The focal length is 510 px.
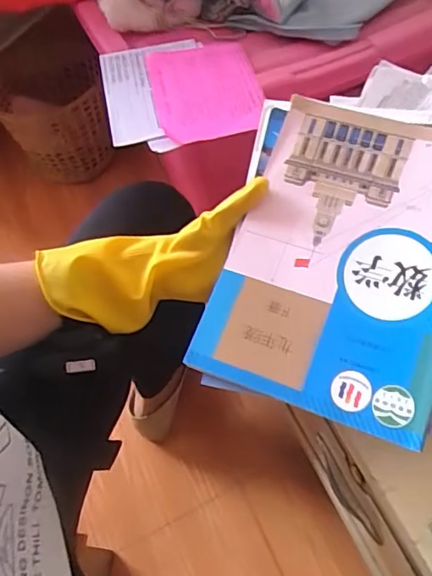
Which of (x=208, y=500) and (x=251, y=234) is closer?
(x=251, y=234)

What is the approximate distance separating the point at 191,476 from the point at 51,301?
50.0cm

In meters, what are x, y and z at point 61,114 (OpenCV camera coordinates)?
(-0.305, -0.346, 1.028)

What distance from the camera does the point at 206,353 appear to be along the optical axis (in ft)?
1.317

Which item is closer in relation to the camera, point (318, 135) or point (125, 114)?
point (318, 135)

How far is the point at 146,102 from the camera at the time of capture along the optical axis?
649 mm

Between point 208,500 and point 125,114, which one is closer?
point 125,114

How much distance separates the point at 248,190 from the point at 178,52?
37.6 cm

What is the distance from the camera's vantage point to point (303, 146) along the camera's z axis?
0.443m

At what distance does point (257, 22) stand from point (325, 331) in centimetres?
52.9

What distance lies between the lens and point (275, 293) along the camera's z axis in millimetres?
408

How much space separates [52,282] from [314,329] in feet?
0.754

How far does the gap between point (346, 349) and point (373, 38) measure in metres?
0.505

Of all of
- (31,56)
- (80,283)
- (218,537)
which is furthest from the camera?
(31,56)

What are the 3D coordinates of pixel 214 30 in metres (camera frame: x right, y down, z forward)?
(-0.001, -0.382, 0.741)

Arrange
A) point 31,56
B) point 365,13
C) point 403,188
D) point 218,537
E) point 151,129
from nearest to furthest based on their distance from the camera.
1. point 403,188
2. point 151,129
3. point 365,13
4. point 218,537
5. point 31,56

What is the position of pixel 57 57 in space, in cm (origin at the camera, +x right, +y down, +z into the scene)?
(-35.1, -51.5, 114.6)

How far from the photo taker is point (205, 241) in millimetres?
452

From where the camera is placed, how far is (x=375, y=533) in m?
0.585

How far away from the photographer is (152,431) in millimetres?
861

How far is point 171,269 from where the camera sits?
472 mm

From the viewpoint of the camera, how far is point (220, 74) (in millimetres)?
655

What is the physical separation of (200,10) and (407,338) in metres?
0.618
